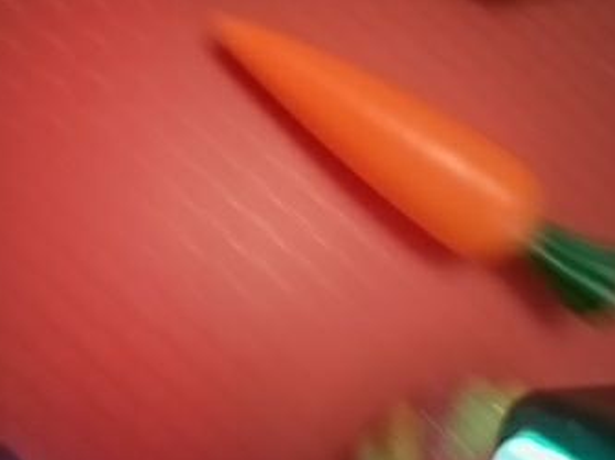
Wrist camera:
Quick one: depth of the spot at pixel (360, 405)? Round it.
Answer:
In this image, the depth of the spot at pixel (360, 405) is roughly 0.17 m.
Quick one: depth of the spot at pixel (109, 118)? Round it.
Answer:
In this image, the depth of the spot at pixel (109, 118) is roughly 0.17 m.
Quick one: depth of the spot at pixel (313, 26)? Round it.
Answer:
In this image, the depth of the spot at pixel (313, 26) is roughly 0.18 m.
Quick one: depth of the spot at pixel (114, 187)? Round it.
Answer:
In this image, the depth of the spot at pixel (114, 187) is roughly 0.16 m.
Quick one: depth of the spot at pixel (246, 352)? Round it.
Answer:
In this image, the depth of the spot at pixel (246, 352) is roughly 0.16 m.
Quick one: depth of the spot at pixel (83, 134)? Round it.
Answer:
In this image, the depth of the spot at pixel (83, 134) is roughly 0.16 m.
